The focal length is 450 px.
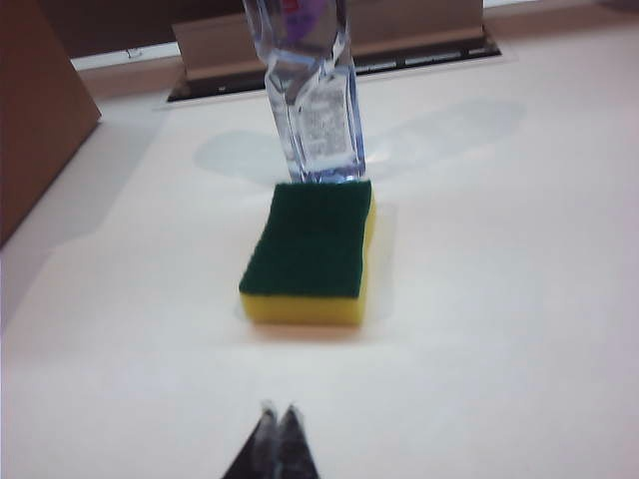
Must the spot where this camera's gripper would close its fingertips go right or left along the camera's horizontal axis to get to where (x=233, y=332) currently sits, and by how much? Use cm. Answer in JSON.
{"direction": "left", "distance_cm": 4.6}

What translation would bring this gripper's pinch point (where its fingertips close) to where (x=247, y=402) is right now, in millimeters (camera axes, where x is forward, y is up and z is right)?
(141, -48, -32)

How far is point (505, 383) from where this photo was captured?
0.222 metres

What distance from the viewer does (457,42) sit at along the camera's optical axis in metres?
0.513

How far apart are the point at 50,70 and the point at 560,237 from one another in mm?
460

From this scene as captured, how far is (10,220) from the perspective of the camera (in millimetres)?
372

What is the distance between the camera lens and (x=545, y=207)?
12.00 inches

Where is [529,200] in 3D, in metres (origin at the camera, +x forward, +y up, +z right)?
(0.312, 0.026, 0.140)

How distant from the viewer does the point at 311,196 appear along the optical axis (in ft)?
1.007

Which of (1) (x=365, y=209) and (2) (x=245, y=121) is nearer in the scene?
(1) (x=365, y=209)

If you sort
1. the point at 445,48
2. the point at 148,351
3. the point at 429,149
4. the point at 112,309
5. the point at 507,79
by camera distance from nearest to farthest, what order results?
1. the point at 148,351
2. the point at 112,309
3. the point at 429,149
4. the point at 507,79
5. the point at 445,48

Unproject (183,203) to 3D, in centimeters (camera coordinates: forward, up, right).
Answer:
(37.3, 2.9, -11.6)

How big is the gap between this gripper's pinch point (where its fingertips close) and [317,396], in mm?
144

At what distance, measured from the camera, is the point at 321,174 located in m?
0.340

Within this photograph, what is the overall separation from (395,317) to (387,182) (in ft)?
0.418

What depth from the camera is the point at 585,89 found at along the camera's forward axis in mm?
402

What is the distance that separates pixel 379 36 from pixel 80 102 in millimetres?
343

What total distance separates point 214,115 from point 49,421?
1.072 feet

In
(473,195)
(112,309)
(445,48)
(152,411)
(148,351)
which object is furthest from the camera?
(445,48)

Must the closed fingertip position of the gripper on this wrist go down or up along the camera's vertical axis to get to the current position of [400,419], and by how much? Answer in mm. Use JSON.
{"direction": "down", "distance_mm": 49}

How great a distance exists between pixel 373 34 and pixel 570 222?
0.362 m

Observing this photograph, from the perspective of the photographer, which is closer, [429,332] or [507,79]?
[429,332]

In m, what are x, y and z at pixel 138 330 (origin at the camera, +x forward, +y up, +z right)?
(0.283, -0.057, -0.116)

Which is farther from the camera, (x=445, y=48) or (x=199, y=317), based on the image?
(x=445, y=48)

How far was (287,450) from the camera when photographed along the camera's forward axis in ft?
0.705

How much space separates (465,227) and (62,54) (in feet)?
1.375

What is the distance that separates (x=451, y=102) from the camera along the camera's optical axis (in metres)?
0.422
